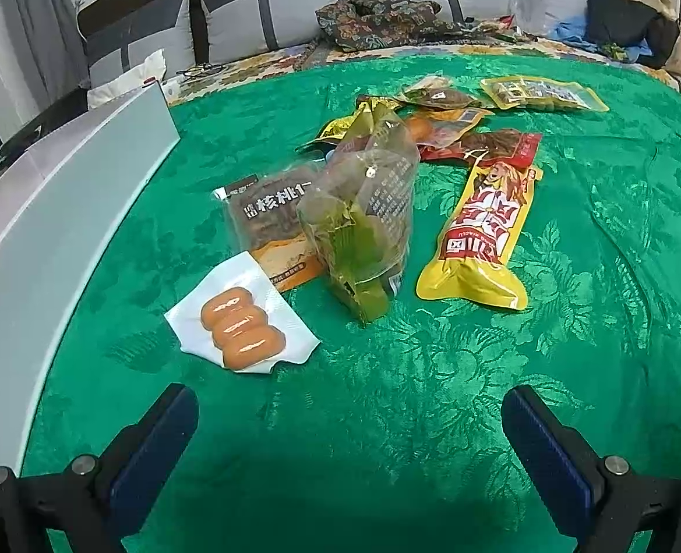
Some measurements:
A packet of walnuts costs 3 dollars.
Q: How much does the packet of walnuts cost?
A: 3 dollars
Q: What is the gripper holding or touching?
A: Nothing; it is open and empty.
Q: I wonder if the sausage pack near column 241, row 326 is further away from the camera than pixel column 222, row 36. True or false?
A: False.
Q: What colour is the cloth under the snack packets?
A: Green
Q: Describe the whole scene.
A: Several packaged snacks are laid out on a shiny patterned cloth, with three small sausage-shaped items on a white piece in front. Two dark gripper fingers reach in from the bottom corners, and a pale panel stands on the left. Cushions and a pile of fabric are at the back.
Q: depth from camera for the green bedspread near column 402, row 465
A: ~15 cm.
